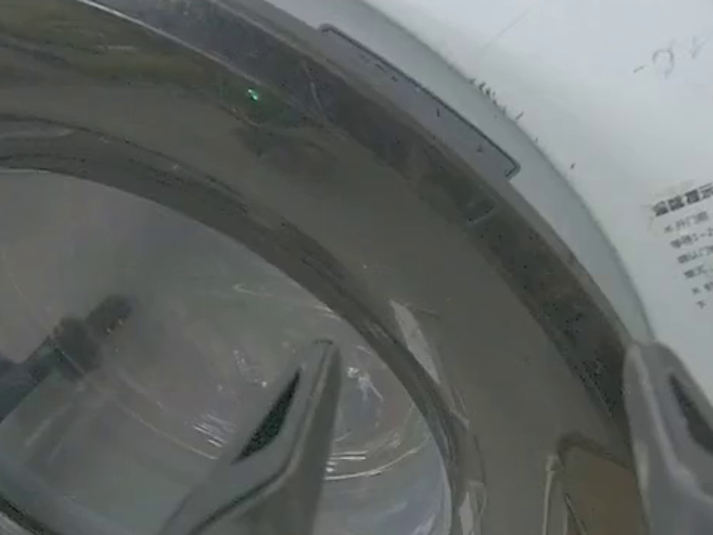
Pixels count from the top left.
What's the camera's distance to the point at (x=640, y=163)?
Answer:
214 mm
Estimate the camera's range to the point at (x=631, y=0).
Answer:
191 mm
What is the distance between the camera and the point at (x=666, y=294)?
Answer:
231 mm
How far off is the point at (x=548, y=111) from the point at (x=706, y=190)?
Answer:
54 mm
Give me the depth of the point at (x=523, y=72).
Answer:
212 mm
i need the depth for the point at (x=701, y=195)
Answer:
212 mm
